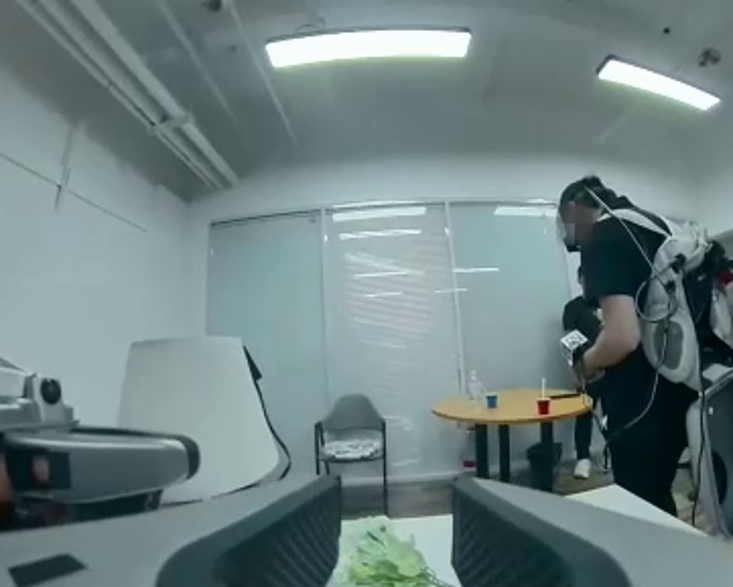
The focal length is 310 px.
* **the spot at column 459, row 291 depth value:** 2.52 m.
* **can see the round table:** Yes.
